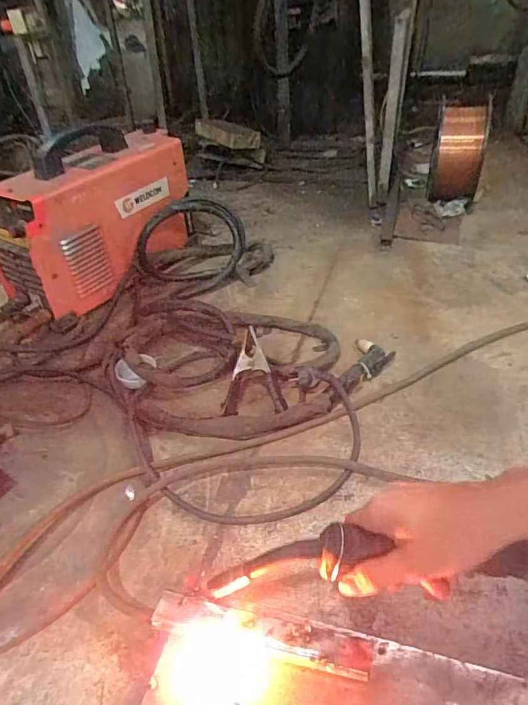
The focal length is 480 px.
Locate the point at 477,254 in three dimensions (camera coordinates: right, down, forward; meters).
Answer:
(0.470, -0.212, 1.085)

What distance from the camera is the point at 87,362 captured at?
81.4cm

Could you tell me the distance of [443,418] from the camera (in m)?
0.70

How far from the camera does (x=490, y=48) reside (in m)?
2.16

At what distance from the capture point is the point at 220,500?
60.3cm

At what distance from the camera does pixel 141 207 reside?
38.42 inches

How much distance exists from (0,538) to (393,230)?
102.1cm

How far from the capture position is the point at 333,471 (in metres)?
0.63

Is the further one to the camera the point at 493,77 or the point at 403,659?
the point at 493,77

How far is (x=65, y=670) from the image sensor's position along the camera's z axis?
0.45 m

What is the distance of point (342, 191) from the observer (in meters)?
1.34

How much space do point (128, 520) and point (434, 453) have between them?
41.4cm

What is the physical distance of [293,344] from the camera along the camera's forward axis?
0.86 metres

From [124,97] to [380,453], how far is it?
84.68 inches

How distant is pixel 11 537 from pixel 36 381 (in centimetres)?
31.5

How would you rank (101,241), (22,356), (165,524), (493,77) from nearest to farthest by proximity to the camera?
(165,524) < (22,356) < (101,241) < (493,77)

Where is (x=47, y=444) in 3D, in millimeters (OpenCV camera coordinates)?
(-298, 128, 639)

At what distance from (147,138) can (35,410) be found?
62.9 cm

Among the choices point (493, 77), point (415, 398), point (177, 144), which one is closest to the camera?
point (415, 398)

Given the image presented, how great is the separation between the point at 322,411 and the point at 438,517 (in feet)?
1.24

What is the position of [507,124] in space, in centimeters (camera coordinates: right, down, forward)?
(73.2, -67.8, 152.0)

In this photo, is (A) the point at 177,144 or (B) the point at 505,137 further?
(B) the point at 505,137

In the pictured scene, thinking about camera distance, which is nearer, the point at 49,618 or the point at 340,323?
the point at 49,618
